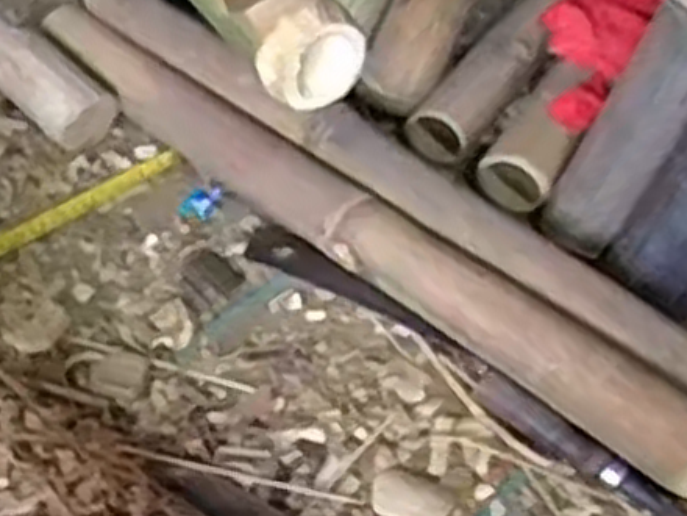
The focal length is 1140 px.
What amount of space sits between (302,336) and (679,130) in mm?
286

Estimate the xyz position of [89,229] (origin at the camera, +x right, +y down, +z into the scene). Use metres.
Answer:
(-0.203, -0.024, 0.898)

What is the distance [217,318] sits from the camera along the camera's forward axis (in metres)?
0.843

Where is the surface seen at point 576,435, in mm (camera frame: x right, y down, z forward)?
(148, 115, 767)

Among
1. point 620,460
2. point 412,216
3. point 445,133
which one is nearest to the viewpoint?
point 620,460

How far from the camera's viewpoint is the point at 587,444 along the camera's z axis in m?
0.762

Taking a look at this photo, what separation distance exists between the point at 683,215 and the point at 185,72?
39.6 centimetres

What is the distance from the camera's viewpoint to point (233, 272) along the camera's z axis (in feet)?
2.869

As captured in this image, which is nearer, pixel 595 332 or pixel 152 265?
pixel 595 332

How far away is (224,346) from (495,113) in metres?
0.327

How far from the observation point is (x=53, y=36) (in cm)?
98.9

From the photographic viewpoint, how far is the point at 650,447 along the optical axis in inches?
28.75

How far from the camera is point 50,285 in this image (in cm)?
85.8

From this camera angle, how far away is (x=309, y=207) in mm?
856

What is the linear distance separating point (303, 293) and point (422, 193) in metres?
0.112

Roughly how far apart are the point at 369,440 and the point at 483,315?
0.372 feet

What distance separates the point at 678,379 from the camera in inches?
29.79

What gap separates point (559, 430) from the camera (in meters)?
0.772

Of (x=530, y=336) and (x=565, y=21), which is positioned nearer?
(x=530, y=336)

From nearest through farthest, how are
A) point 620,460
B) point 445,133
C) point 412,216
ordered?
point 620,460 → point 412,216 → point 445,133

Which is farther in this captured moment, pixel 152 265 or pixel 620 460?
pixel 152 265

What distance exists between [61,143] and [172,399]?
27.0 centimetres

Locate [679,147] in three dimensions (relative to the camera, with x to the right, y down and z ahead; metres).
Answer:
(0.218, -0.072, 0.804)
